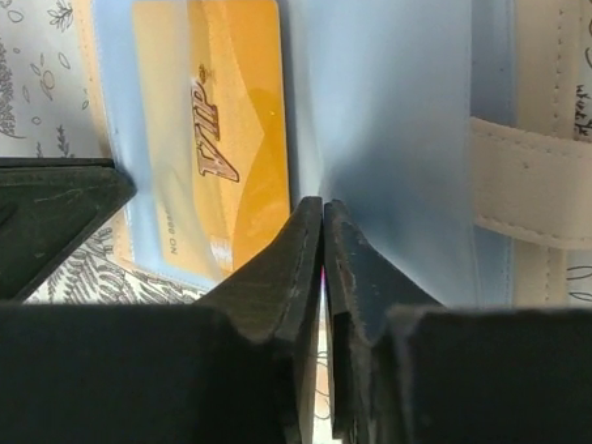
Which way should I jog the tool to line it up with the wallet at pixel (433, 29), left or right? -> right
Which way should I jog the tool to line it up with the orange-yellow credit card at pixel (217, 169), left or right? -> left
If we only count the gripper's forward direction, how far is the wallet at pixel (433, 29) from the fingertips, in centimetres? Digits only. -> 2.2
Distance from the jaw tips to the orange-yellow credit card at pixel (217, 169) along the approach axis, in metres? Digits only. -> 0.019
